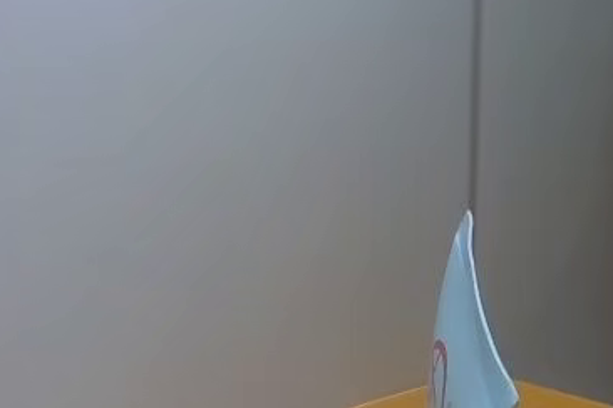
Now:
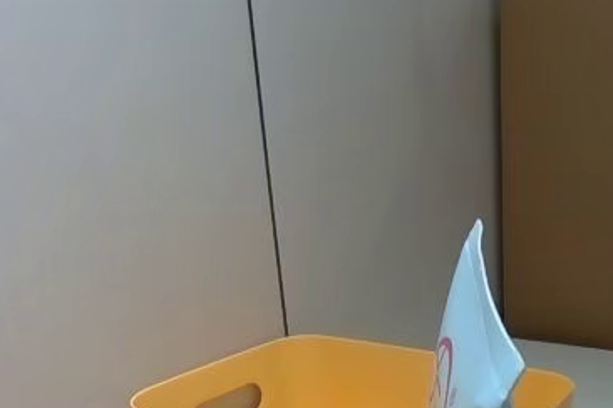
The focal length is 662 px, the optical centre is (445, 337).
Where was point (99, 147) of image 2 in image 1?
[350, 199]
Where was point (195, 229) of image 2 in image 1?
[410, 272]
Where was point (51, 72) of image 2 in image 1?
[326, 137]
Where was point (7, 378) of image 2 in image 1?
[259, 384]
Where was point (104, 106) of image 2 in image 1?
[359, 165]
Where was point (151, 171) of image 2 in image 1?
[384, 220]
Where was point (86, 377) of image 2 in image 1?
[313, 390]
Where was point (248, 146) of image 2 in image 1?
[461, 202]
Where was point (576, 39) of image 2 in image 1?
out of view
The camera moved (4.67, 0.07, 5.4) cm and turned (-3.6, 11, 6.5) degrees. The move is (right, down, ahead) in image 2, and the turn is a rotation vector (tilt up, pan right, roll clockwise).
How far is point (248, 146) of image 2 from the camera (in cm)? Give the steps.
Match in image 1: (461, 202)
Lens distortion: small
With the camera's turn undone = (461, 202) rotated by (3.6, -11, -6.5) degrees = (314, 162)
Disparity in x = 314 - 248 = 66 px
Pixels from centre = 314 - 445 = -131 px
Depth = (focal length · move right - pixels from centre · move ahead) / disparity = (662 · 4.67 - (-131) · 5.4) / 66 = (3091.54 - (-707.4)) / 66 = 3798.94 / 66 = 57.6 cm
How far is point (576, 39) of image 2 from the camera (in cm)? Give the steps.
Match in image 1: out of view, so can't triangulate
Estimated depth ≈ 84.1 cm
